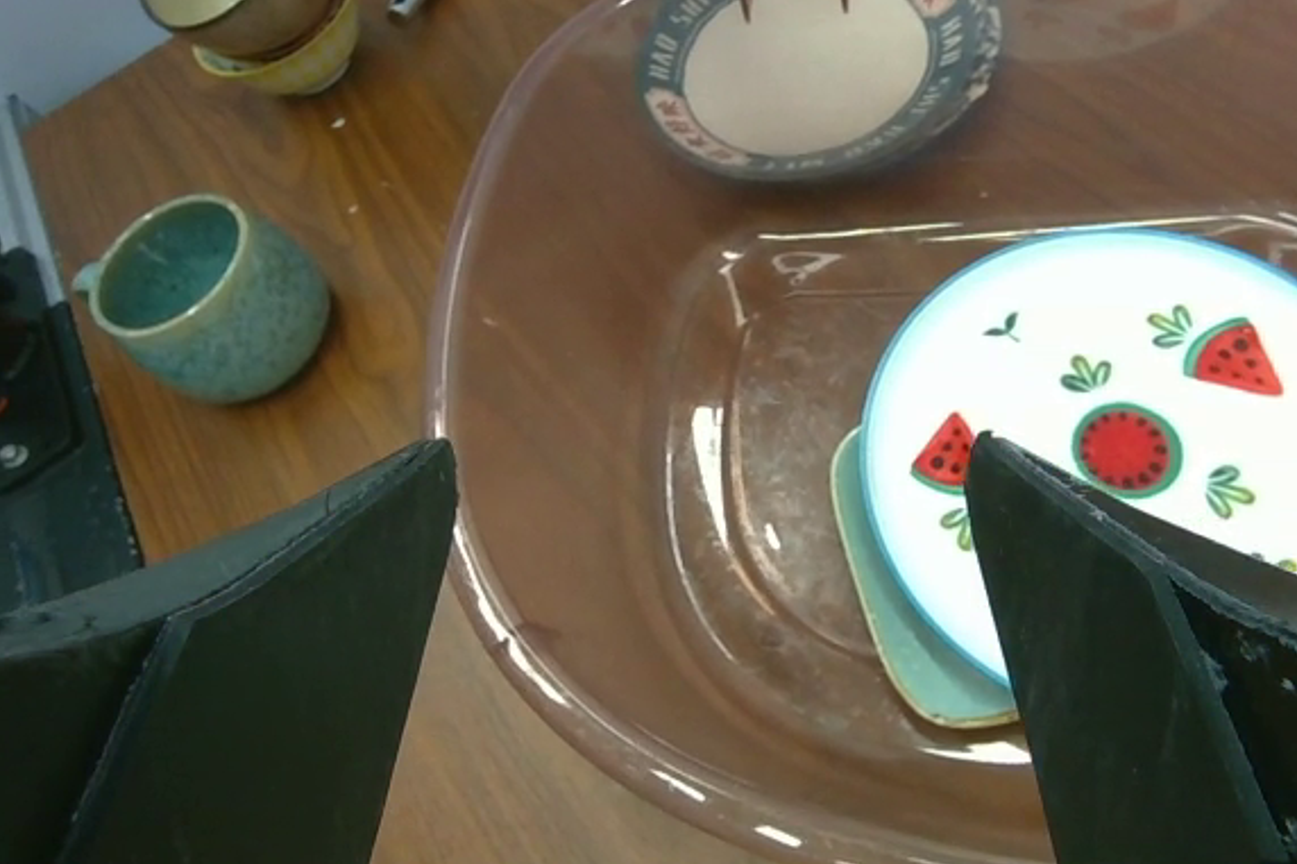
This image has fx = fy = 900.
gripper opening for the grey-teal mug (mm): 120
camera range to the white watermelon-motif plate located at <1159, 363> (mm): 368
